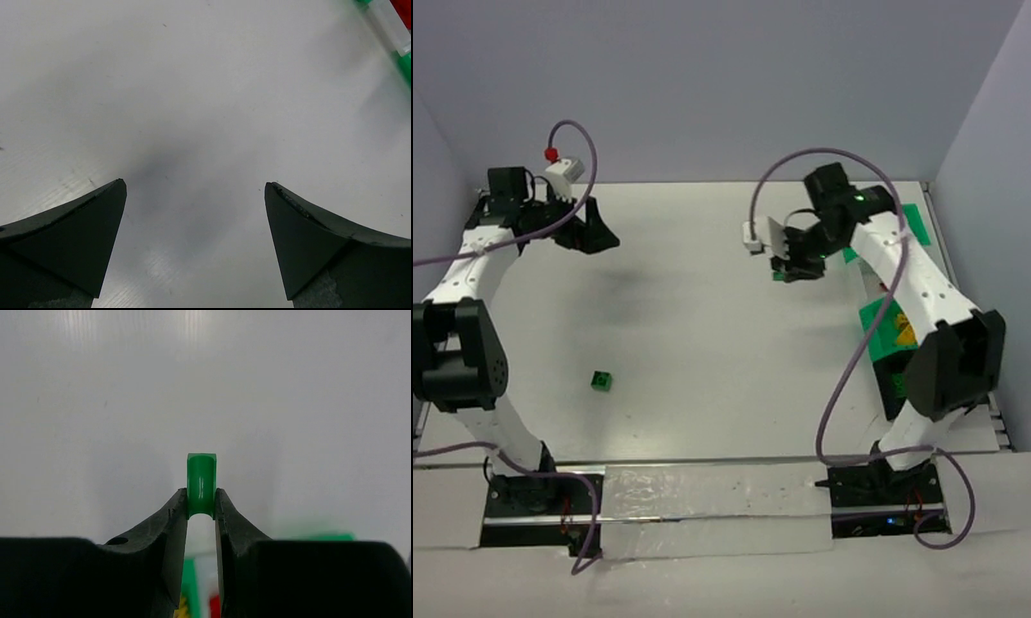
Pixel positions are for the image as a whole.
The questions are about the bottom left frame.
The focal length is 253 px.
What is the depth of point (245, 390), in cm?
31.0
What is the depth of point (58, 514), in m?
0.317
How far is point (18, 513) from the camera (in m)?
0.307
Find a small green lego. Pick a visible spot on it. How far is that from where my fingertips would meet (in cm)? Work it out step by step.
Where the fingertips would meet: pixel (201, 494), depth ≈ 14.9 cm
Small green lego: pixel (202, 481), depth ≈ 13.6 cm
Forward = object depth - fingertip depth = 13.6 - 14.9 = -1.3 cm
Right of the fingertips ≈ 0.1 cm
Down from the fingertips ≈ -0.8 cm
Total distance = √(forward² + right² + down²) = √((-1.3)² + 0.1² + (-0.8)²) = 1.5 cm
